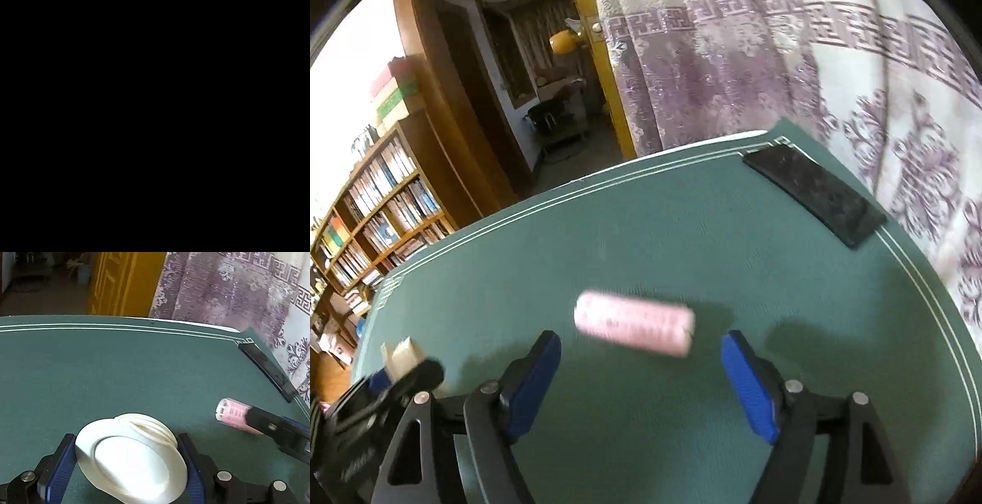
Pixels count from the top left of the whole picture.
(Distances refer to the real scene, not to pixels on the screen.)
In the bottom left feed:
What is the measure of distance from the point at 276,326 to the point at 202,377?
288 millimetres

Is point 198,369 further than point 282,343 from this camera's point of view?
No

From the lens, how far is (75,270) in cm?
253.5

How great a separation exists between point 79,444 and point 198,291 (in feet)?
1.569

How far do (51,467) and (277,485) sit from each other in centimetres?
9.8

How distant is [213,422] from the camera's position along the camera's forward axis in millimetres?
219

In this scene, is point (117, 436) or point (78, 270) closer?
point (117, 436)

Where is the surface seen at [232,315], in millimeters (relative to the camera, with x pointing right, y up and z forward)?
(204, 161, 471)

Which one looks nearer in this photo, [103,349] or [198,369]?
[103,349]

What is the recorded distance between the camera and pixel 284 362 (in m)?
0.394

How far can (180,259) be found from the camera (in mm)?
422

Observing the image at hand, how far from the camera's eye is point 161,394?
0.222 m

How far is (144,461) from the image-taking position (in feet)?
0.301

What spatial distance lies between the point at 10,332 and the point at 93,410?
16.4 centimetres

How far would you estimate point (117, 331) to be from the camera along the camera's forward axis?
11.12 inches

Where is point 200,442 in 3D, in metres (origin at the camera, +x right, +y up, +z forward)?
(0.048, -0.065, 0.192)

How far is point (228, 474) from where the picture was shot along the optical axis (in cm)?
7.5
